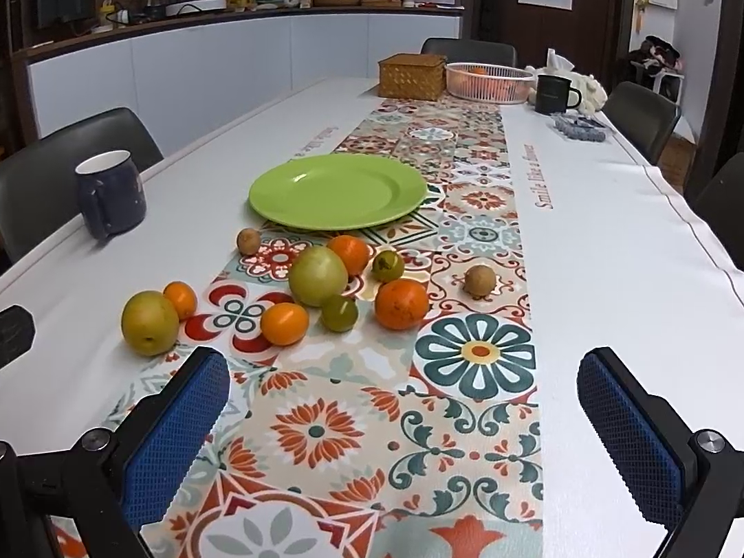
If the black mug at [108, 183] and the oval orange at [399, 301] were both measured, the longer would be the black mug.
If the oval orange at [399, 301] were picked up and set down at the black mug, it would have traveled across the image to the left.
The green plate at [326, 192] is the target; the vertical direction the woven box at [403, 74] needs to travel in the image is down.
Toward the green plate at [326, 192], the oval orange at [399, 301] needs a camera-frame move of 95 millimeters left, 98 millimeters up and 227 millimeters forward.
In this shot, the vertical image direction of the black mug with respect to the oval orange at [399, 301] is up.
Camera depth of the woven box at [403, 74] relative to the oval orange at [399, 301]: farther.
